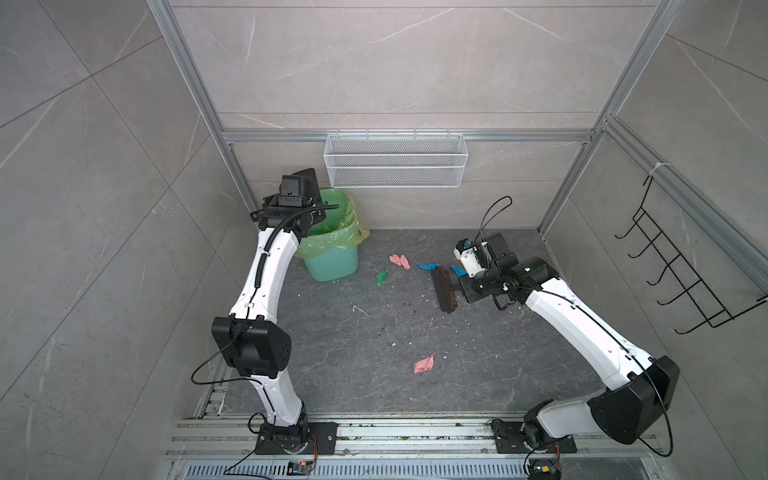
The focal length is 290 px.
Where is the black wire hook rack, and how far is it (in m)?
(715, 314), 0.585 m
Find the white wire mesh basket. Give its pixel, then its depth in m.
(349, 165), 0.955 m
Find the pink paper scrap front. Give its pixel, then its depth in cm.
(426, 363), 87.5 cm
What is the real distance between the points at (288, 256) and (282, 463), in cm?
54.3
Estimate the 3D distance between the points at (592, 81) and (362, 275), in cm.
92.9
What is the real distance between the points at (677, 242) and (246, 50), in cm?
118.5
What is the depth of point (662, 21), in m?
0.709
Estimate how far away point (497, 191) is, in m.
1.117
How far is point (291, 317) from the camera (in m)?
0.979
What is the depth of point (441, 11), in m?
0.705
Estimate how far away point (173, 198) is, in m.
0.754
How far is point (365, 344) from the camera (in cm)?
92.0
